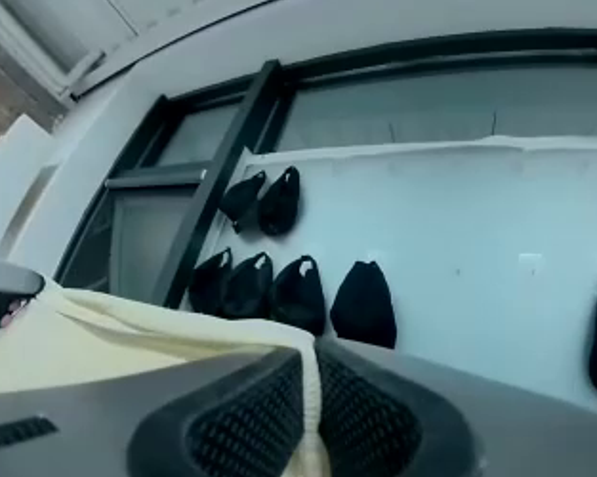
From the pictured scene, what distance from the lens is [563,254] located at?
54.0 centimetres

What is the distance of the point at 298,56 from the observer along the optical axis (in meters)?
1.257

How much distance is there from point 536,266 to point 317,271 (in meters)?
0.563

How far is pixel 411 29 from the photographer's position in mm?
975

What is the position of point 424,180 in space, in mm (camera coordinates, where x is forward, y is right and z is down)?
(785, 369, -166)

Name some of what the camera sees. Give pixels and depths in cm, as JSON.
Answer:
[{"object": "pale wall", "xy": [515, 233], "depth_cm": 61.5}]

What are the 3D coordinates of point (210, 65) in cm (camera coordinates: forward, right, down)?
(144.3, -51.8, -97.5)

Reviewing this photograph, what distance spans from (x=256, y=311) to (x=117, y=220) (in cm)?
120.0

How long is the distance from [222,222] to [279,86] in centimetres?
76.1

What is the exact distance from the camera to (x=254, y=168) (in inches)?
44.33

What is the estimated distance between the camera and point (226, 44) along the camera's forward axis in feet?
4.227

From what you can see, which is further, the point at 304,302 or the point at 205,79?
the point at 205,79

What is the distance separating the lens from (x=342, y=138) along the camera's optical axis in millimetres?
1057

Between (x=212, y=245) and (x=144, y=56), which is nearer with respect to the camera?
(x=212, y=245)

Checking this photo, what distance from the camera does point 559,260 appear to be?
54.0 centimetres

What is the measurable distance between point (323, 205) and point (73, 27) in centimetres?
255.8

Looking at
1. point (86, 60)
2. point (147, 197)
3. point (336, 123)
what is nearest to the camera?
point (336, 123)

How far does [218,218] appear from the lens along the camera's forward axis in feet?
3.410
